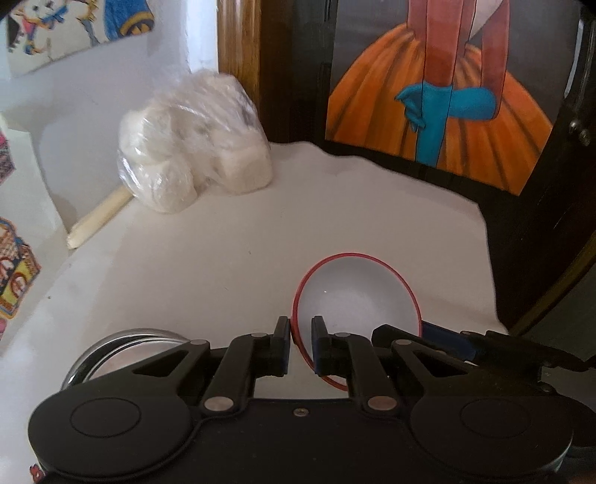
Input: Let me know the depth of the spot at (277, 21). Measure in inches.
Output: 15.7 in
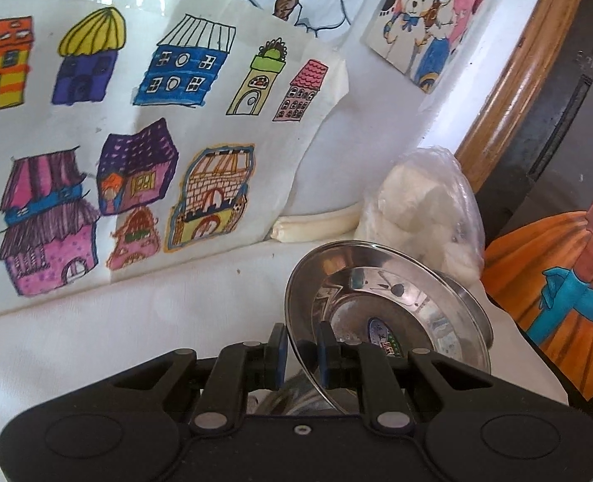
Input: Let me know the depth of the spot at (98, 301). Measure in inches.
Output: 7.9 in
